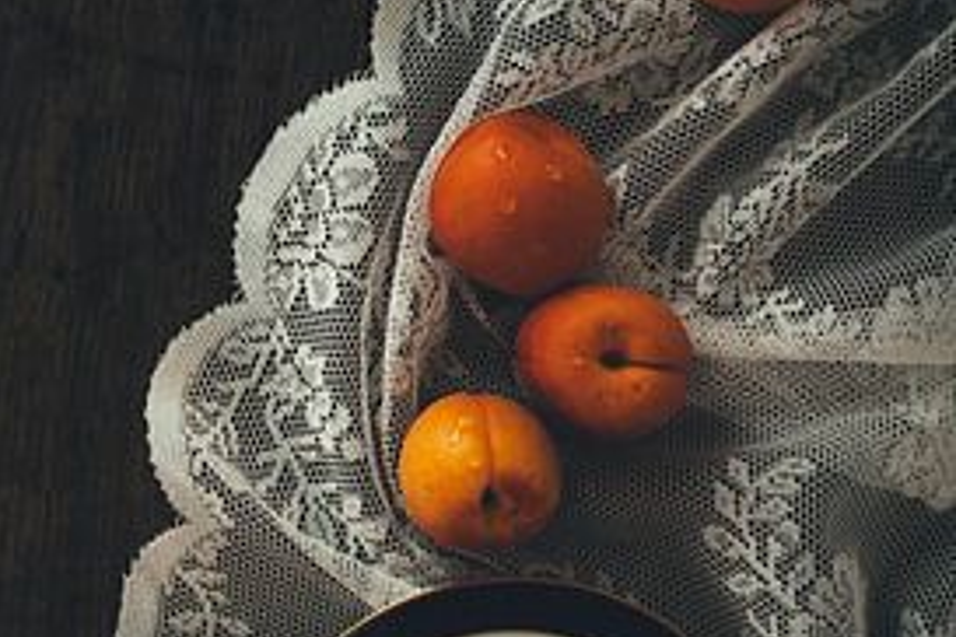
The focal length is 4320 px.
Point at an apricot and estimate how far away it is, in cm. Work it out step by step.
Pixel: (520, 204)
Edge pixels: (474, 124), (565, 281)
Span in pixels = √((565 − 474)² + (281 − 124)²) = 181 px
Actual span ≈ 5.4 cm
Depth = focal length × actual span / span in pixels = 4320 × 5.4 / 181 = 128.9 cm
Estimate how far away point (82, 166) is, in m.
1.349
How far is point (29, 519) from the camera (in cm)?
134.6
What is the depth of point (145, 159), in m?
1.349
